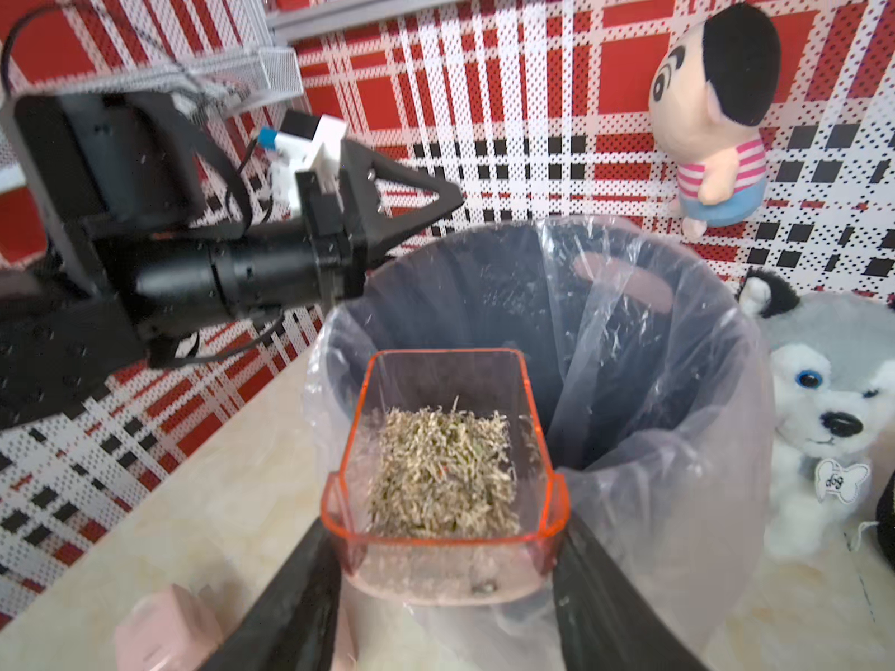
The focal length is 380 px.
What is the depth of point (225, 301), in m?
0.230
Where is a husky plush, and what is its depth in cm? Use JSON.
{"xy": [842, 395], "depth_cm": 27.0}
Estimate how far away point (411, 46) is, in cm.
52.2
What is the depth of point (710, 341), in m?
0.191
